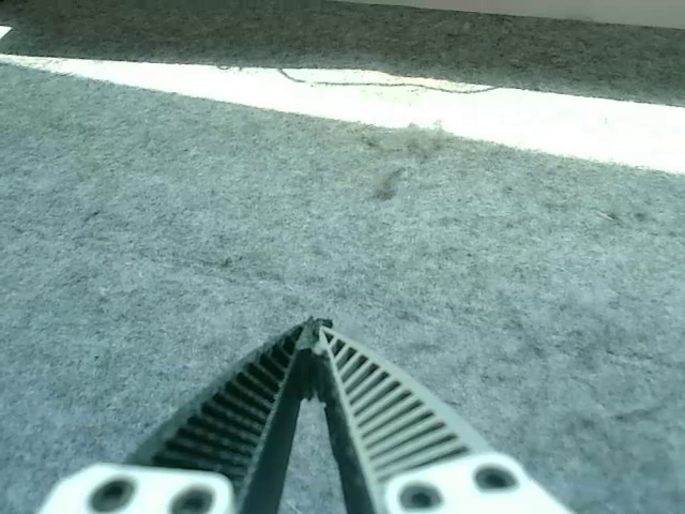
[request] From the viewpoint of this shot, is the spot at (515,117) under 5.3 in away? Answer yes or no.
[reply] No
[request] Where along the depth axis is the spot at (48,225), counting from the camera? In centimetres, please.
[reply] 27.5 cm
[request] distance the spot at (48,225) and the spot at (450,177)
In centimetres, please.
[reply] 23.1 cm
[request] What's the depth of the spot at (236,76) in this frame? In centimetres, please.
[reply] 36.2 cm
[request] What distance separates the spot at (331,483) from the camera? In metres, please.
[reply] 0.180 m
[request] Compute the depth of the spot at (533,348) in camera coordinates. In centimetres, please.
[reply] 20.9 cm
